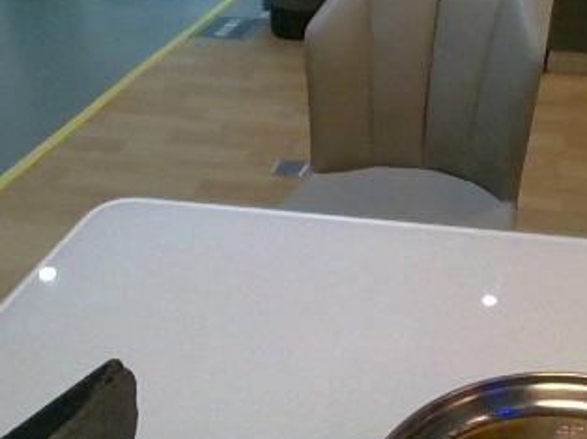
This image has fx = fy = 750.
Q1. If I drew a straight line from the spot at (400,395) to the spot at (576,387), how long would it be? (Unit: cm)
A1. roughly 23.0 cm

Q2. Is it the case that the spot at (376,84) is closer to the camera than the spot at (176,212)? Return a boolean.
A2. false

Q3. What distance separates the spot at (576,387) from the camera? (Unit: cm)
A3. Depth: 38.6 cm.

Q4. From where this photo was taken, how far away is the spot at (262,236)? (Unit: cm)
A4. Somewhere near 84.7 cm.

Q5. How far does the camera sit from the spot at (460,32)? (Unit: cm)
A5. I'd say 131.1 cm.

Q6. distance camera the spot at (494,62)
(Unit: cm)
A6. It's roughly 127.9 cm from the lens.

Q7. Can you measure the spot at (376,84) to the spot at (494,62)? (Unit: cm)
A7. Roughly 25.0 cm in a straight line.

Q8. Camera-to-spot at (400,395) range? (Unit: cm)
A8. Close to 60.0 cm.

